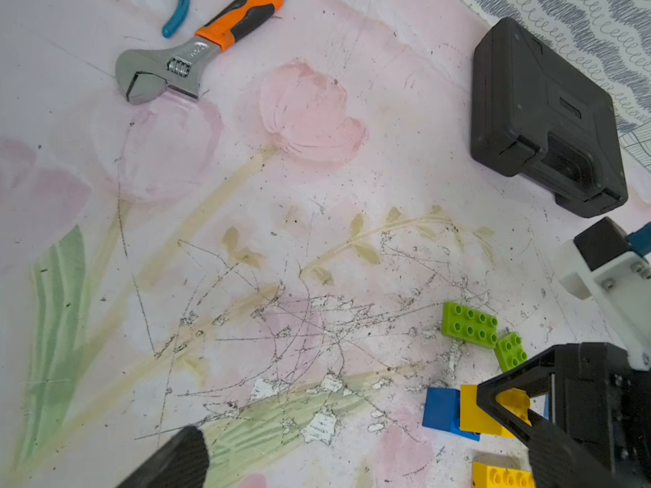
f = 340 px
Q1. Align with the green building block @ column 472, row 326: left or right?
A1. Right.

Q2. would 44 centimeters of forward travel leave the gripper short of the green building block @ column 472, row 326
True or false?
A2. False.

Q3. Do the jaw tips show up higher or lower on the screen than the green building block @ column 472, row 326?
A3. Lower.

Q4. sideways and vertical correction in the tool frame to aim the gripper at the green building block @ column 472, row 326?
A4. 10.5 centimeters to the right and 13.2 centimeters down.

